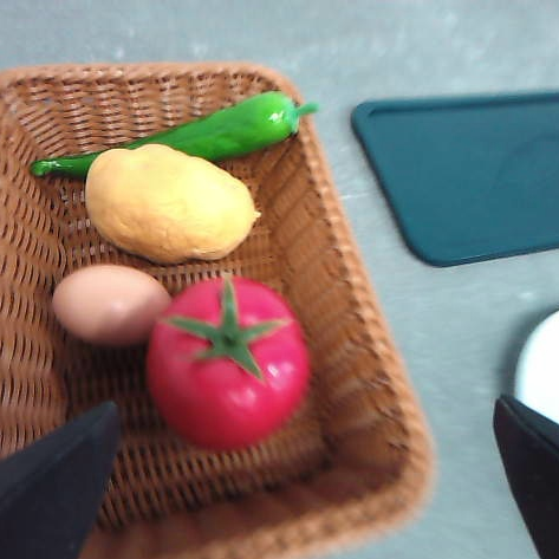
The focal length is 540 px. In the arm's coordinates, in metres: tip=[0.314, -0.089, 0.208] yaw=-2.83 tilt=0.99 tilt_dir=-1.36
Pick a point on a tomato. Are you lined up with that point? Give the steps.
Tomato: pixel (227, 365)
Going straight down, the gripper lands at: (269, 525)
Offset right in the picture ≈ -0.021 m
Offset up in the picture ≈ 0.061 m
Picture right, in the arm's axes = (cos(yaw), sin(yaw)) = (cos(-2.83), sin(-2.83)) = (-0.952, -0.307)
Picture up, in the arm's axes = (-sin(yaw), cos(yaw)) = (0.307, -0.952)
Move = offset right * picture right + offset up * picture up = -0.021 * (-0.952, -0.307) + 0.061 * (0.307, -0.952) = (0.039, -0.052) m
Goal = tip + move = (0.314, -0.089) + (0.039, -0.052) = (0.353, -0.141) m
Length of the move = sqrt(0.039^2 + (-0.052)^2) = 0.065 m
Lined up (within 0.02 m)? 0.065 >= 0.02, so no
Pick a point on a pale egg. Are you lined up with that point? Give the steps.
Pale egg: pixel (109, 303)
Going straight down, the gripper lands at: (269, 525)
Offset right in the picture ≈ -0.085 m
Offset up in the picture ≈ 0.105 m
Picture right, in the arm's axes = (cos(yaw), sin(yaw)) = (cos(-2.83), sin(-2.83)) = (-0.952, -0.307)
Picture up, in the arm's axes = (-sin(yaw), cos(yaw)) = (0.307, -0.952)
Move = offset right * picture right + offset up * picture up = -0.085 * (-0.952, -0.307) + 0.105 * (0.307, -0.952) = (0.113, -0.074) m
Goal = tip + move = (0.314, -0.089) + (0.113, -0.074) = (0.427, -0.163) m
Length of the move = sqrt(0.113^2 + (-0.074)^2) = 0.135 m
Lined up (within 0.02 m)? 0.135 >= 0.02, so no
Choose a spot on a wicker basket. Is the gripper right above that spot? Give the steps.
Wicker basket: pixel (361, 344)
Going straight down, the gripper lands at: (269, 525)
Offset right in the picture ≈ 0.046 m
Offset up in the picture ≈ 0.090 m
Picture right, in the arm's axes = (cos(yaw), sin(yaw)) = (cos(-2.83), sin(-2.83)) = (-0.952, -0.307)
Picture up, in the arm's axes = (-sin(yaw), cos(yaw)) = (0.307, -0.952)
Move = offset right * picture right + offset up * picture up = 0.046 * (-0.952, -0.307) + 0.090 * (0.307, -0.952) = (-0.016, -0.100) m
Goal = tip + move = (0.314, -0.089) + (-0.016, -0.100) = (0.298, -0.189) m
Length of the move = sqrt((-0.016)^2 + (-0.100)^2) = 0.101 m
Lined up (within 0.02 m)? 0.101 >= 0.02, so no
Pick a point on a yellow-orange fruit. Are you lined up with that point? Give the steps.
Yellow-orange fruit: pixel (167, 201)
Going straight down, the gripper lands at: (269, 525)
Offset right in the picture ≈ -0.062 m
Offset up in the picture ≈ 0.157 m
Picture right, in the arm's axes = (cos(yaw), sin(yaw)) = (cos(-2.83), sin(-2.83)) = (-0.952, -0.307)
Picture up, in the arm's axes = (-sin(yaw), cos(yaw)) = (0.307, -0.952)
Move = offset right * picture right + offset up * picture up = -0.062 * (-0.952, -0.307) + 0.157 * (0.307, -0.952) = (0.107, -0.130) m
Goal = tip + move = (0.314, -0.089) + (0.107, -0.130) = (0.421, -0.219) m
Length of the move = sqrt(0.107^2 + (-0.130)^2) = 0.168 m
Lined up (within 0.02 m)? 0.168 >= 0.02, so no
